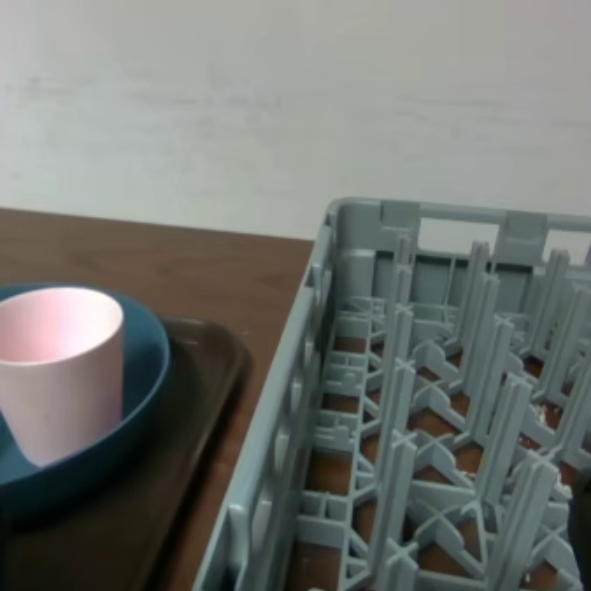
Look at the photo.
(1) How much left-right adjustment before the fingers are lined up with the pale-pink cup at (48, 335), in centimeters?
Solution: left by 13.1 cm
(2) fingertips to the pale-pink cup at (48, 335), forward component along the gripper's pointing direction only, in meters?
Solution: 0.217 m
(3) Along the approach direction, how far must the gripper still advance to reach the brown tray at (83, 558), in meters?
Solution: 0.130 m
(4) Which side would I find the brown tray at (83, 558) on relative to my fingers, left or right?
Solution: left
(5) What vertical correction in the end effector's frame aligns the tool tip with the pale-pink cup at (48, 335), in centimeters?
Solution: down by 7.5 cm
